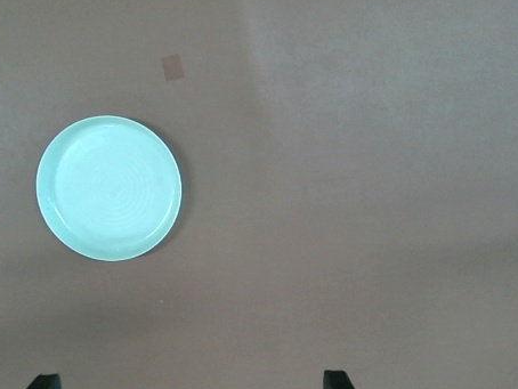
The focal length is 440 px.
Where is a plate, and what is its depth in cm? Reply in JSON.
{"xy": [108, 177], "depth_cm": 57.1}
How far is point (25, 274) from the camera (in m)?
0.591
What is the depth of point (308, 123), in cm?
56.2
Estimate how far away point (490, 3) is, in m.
0.540
